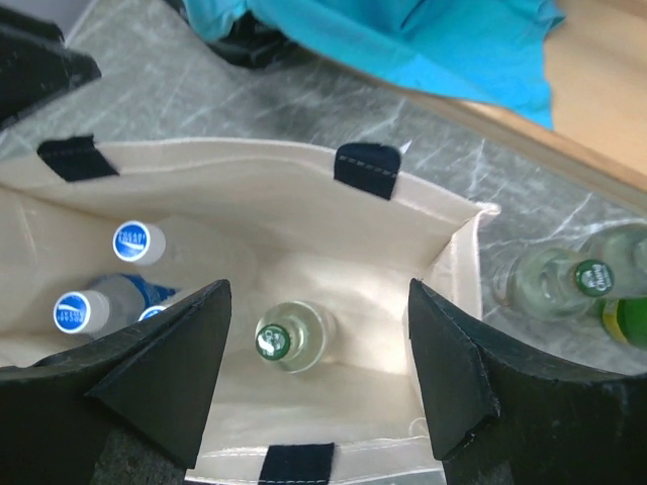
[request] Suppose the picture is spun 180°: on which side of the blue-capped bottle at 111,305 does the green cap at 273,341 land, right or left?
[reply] left
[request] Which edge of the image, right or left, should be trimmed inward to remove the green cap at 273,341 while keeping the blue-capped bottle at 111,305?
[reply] right
